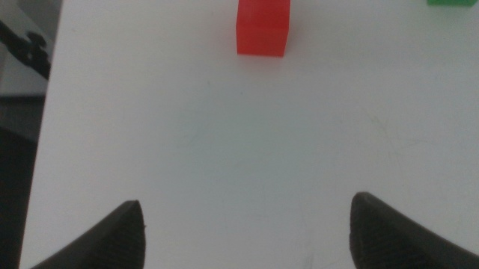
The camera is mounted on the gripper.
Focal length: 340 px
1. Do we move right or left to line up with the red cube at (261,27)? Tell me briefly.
Relative to my fingers, the red cube at (261,27) is on my right.
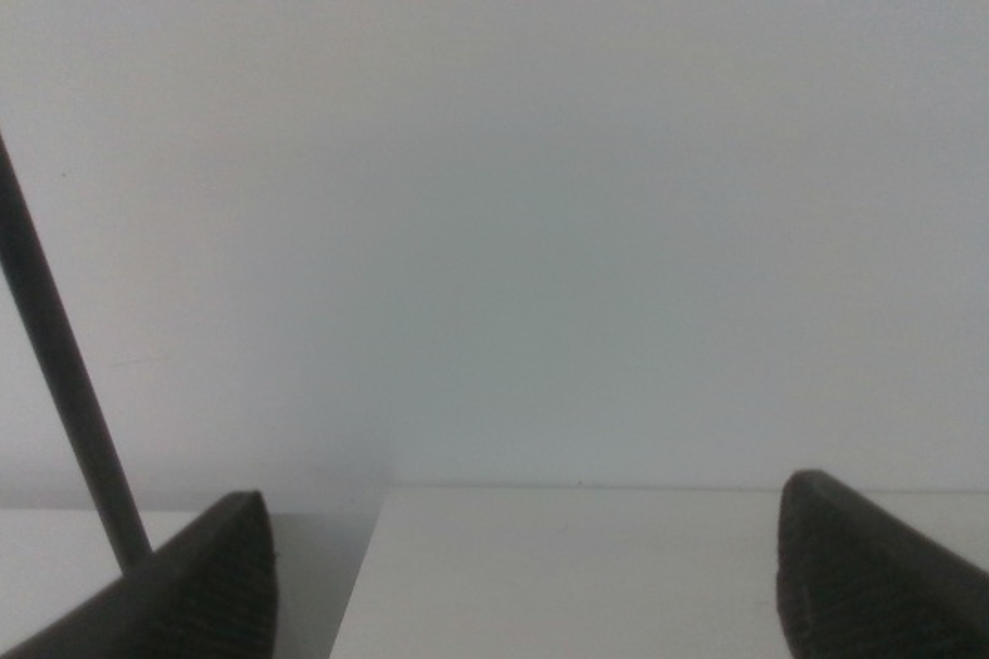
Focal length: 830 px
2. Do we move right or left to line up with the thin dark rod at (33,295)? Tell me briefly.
Relative to my fingers, the thin dark rod at (33,295) is on my left.
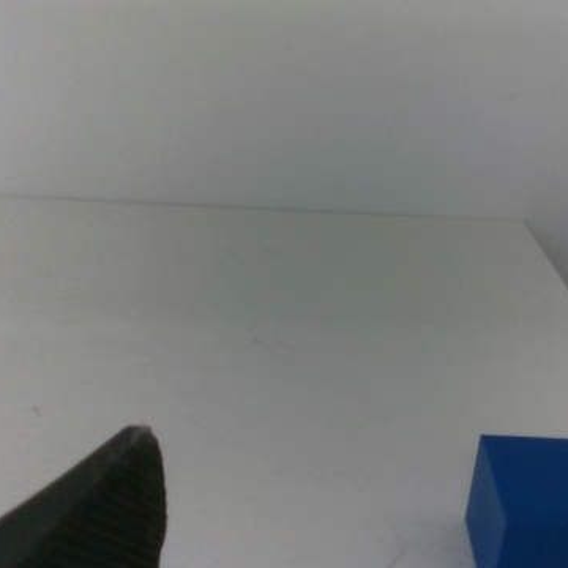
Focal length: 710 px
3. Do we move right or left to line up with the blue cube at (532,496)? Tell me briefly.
Relative to my fingers, the blue cube at (532,496) is on my right.
